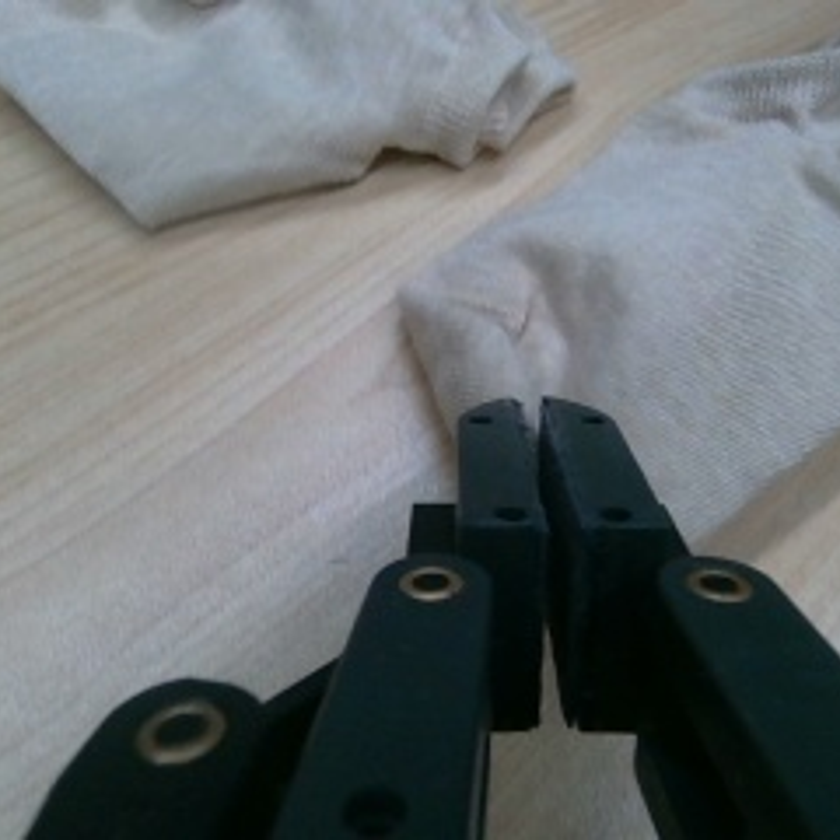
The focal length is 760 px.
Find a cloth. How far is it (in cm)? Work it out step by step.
Position in the image: (229, 103)
Opposite edges: (33, 113), (533, 113)
Size in the image = 533 - 33 = 500 px
Actual size ≈ 10.7 cm
Distance = focal length · actual size / size in the image = 760 · 10.7 / 500 = 16.3 cm
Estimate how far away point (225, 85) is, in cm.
16.5
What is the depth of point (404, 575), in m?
0.072
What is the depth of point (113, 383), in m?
0.134
